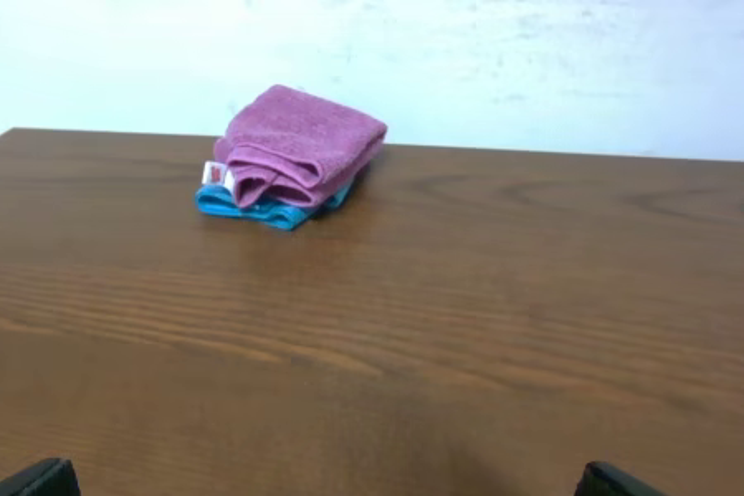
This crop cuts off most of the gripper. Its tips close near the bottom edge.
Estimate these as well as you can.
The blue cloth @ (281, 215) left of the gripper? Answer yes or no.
yes
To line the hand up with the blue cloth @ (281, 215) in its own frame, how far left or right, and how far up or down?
3.4 cm to the left; 6.7 cm down
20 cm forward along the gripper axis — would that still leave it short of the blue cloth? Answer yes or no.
yes
